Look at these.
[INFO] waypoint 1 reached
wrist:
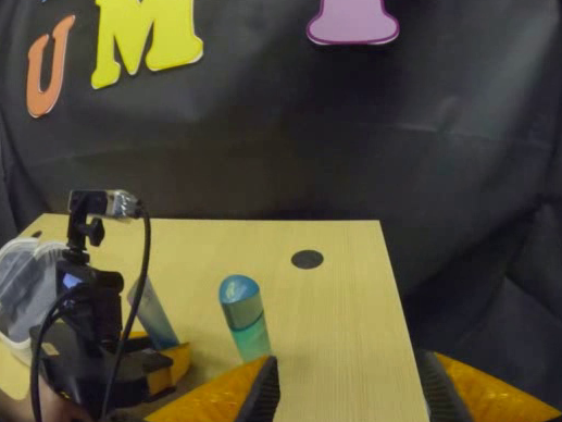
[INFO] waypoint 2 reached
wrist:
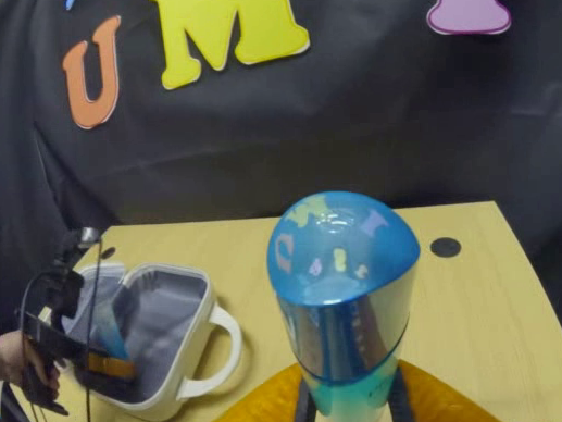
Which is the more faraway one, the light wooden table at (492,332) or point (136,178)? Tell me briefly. Point (136,178).
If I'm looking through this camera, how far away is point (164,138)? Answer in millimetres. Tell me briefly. Depth: 785mm.
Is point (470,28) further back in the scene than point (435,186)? no
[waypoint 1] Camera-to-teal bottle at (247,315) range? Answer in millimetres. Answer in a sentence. The teal bottle at (247,315) sits about 293mm away.
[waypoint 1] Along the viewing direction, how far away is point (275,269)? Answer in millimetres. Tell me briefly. About 564mm from the camera.
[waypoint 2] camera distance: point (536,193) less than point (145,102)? yes
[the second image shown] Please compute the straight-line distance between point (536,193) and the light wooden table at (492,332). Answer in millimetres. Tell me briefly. ~424mm
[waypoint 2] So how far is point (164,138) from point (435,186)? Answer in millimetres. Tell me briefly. Straight line: 632mm.
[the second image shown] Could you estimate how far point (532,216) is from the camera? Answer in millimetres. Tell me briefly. Somewhere near 619mm.
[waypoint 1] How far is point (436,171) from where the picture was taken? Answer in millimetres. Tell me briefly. Close to 631mm.
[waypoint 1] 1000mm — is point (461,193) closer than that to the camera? yes
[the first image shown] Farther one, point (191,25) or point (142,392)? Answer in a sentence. Point (191,25) is farther.
